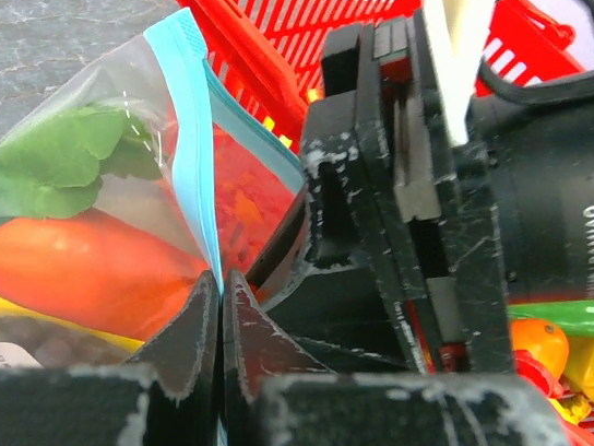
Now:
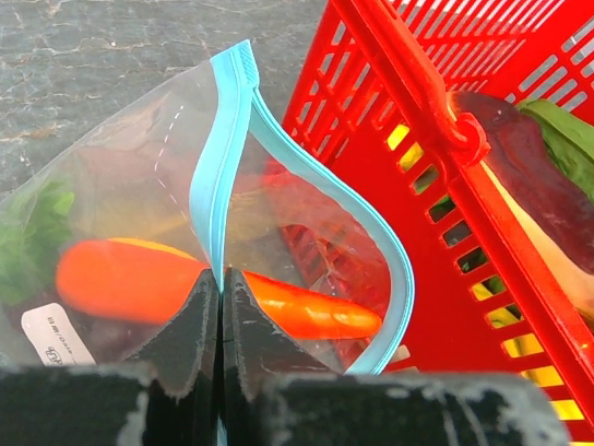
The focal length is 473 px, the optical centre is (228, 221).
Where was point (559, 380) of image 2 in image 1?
hidden
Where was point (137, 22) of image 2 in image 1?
[6, 45]
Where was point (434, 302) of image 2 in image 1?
hidden
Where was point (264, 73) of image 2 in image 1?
hidden
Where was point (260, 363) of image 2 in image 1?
on the gripper
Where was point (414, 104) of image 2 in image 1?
[271, 97]
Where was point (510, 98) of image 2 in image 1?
hidden
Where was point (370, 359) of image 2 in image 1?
hidden
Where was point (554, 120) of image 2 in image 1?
hidden
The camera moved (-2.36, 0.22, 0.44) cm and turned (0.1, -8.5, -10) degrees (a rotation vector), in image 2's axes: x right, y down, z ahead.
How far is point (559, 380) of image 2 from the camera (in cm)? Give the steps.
Same point in image 1: hidden, so can't triangulate
Depth by eye ≈ 21.9 cm
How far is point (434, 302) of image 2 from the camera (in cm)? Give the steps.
Same point in image 1: hidden, so can't triangulate
Depth by eye ≈ 27.3 cm
